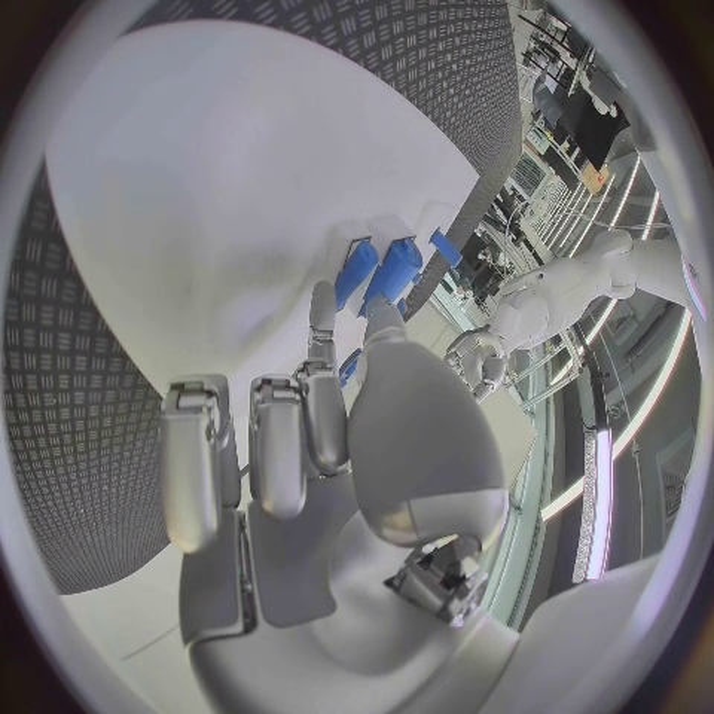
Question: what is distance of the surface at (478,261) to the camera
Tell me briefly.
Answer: I'd say 1488 millimetres.

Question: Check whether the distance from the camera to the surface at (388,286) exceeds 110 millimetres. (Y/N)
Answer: Y.

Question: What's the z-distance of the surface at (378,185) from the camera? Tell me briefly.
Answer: 105 millimetres.

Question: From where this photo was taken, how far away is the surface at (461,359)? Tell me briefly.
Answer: That's 362 millimetres.

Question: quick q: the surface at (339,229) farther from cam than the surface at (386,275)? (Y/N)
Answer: N.

